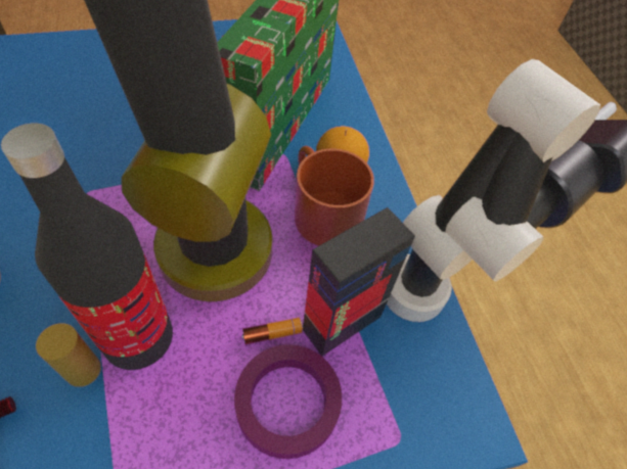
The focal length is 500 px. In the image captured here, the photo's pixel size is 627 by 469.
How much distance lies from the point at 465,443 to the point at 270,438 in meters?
0.20

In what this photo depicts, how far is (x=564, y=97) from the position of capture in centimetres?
37.8

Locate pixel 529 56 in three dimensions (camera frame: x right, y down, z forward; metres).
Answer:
(0.997, -0.822, 2.287)

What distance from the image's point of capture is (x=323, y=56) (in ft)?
2.41

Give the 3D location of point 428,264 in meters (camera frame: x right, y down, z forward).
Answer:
(0.114, 0.030, 0.495)

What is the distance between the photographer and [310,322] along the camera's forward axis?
526 mm

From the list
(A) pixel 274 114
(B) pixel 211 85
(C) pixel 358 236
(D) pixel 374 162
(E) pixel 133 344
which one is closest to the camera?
(B) pixel 211 85

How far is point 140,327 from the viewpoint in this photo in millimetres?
463

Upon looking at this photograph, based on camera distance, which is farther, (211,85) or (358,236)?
(358,236)

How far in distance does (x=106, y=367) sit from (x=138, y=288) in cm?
15.6

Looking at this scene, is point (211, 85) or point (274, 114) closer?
point (211, 85)

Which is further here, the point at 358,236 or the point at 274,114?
the point at 274,114

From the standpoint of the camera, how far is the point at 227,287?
55.5cm

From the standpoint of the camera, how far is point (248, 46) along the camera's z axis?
0.53m

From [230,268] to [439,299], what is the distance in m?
0.24

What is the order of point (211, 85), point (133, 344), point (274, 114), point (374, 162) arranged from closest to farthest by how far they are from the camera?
point (211, 85) → point (133, 344) → point (274, 114) → point (374, 162)

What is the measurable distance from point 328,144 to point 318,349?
0.27 m

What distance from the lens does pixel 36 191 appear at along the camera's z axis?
31.8 cm

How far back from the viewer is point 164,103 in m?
0.37

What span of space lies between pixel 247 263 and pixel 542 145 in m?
0.33

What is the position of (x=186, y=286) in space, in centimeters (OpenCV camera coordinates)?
(-14.1, 5.8, 55.2)

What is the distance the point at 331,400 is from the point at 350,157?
11.31 inches

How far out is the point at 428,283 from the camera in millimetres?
536
